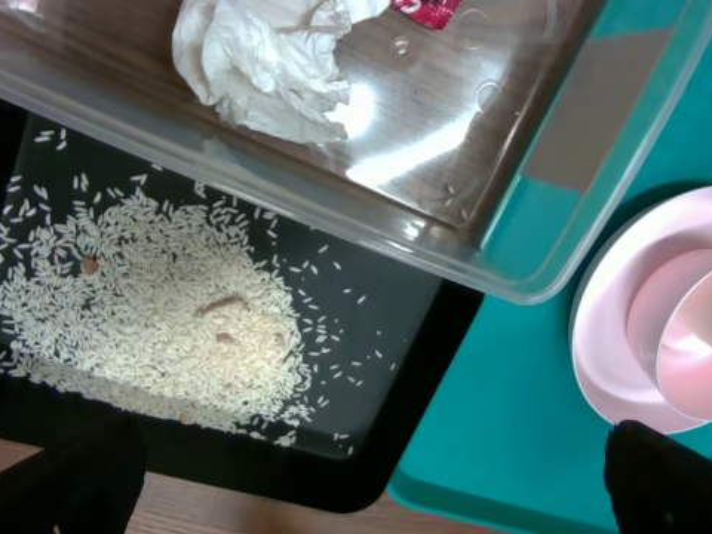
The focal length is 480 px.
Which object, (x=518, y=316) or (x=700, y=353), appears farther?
(x=700, y=353)

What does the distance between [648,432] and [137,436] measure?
9.5cm

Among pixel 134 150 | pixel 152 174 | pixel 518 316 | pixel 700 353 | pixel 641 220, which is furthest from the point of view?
pixel 700 353

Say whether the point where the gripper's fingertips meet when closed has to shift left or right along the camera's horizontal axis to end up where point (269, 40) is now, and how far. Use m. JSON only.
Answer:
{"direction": "left", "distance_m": 0.041}

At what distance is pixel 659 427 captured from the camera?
356 mm

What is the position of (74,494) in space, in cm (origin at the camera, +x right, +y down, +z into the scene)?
(-4.3, 3.5, 7.6)

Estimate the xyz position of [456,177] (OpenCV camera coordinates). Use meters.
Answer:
(0.062, -0.055, 0.293)

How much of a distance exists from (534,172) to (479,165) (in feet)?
0.119

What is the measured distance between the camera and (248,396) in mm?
315

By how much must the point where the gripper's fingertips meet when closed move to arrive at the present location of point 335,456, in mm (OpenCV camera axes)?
(-17, 100, 245)

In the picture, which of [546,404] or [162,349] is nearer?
[162,349]

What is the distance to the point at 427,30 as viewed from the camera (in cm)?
26.8

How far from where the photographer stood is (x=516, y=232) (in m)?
0.264

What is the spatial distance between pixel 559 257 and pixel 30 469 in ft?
0.669

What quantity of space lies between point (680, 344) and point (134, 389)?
384 millimetres

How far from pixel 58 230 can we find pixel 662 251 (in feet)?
1.226

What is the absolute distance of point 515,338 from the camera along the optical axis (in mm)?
333

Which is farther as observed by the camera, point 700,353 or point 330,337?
point 700,353

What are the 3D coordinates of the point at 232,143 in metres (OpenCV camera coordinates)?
(-0.067, -0.067, 0.265)

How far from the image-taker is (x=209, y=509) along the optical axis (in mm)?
343

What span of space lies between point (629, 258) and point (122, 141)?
30.6 cm

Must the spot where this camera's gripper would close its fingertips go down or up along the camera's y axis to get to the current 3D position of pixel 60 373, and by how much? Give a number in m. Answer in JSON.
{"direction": "down", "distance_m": 0.029}

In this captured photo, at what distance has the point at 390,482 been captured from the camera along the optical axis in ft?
1.018

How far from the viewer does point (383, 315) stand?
1.025 ft

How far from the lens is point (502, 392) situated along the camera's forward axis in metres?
0.344

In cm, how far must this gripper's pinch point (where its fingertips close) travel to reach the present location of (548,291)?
14.7

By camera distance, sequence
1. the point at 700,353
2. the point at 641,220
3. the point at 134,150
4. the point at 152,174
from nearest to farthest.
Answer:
the point at 134,150 < the point at 152,174 < the point at 641,220 < the point at 700,353
